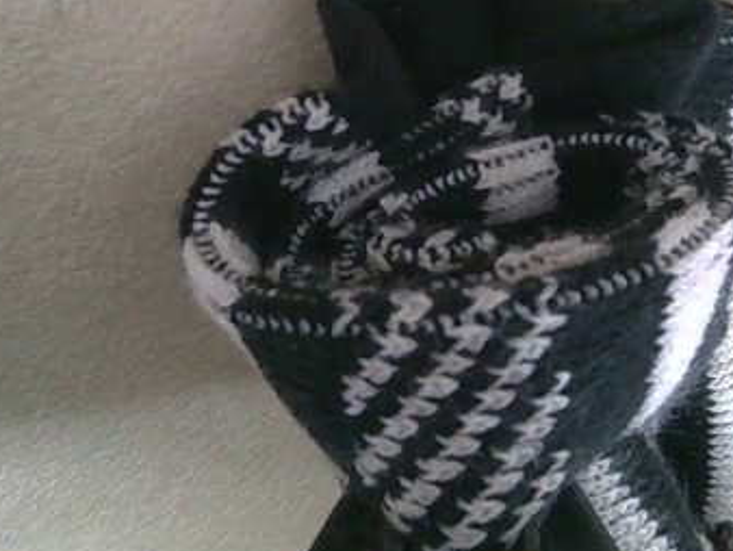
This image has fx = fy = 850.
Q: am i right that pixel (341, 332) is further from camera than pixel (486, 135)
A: No
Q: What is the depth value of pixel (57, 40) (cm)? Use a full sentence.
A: The distance between the lens and pixel (57, 40) is 7.6 cm.
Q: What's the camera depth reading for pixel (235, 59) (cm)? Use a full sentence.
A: Pixel (235, 59) is at a depth of 8.4 cm.
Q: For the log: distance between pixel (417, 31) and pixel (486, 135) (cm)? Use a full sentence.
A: The Euclidean distance from pixel (417, 31) to pixel (486, 135) measures 1.3 cm.
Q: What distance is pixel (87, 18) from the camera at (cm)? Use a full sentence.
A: Pixel (87, 18) lies at roughly 7.6 cm from the camera.
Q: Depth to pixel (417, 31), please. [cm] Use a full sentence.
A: Pixel (417, 31) sits 8.5 cm from the camera.
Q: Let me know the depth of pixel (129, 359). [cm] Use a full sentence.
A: The camera is separated from pixel (129, 359) by 9.9 cm.
